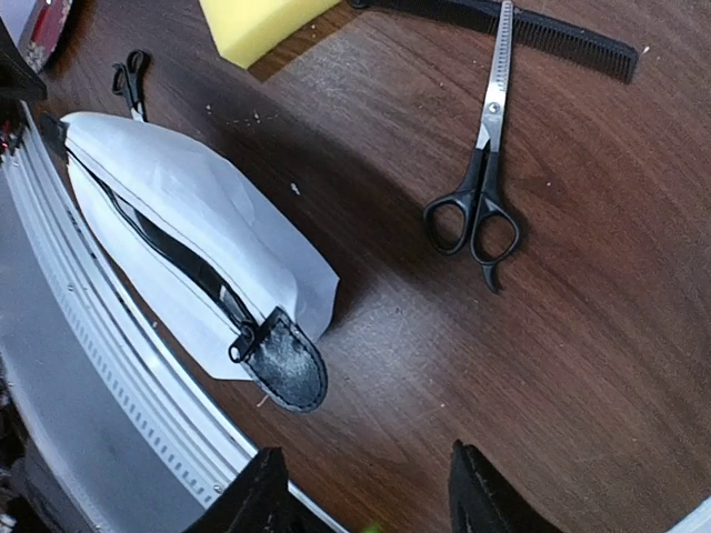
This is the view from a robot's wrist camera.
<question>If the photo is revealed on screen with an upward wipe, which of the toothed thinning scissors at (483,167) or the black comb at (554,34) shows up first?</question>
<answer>the toothed thinning scissors</answer>
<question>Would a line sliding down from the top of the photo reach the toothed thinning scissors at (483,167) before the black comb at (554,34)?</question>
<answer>no</answer>
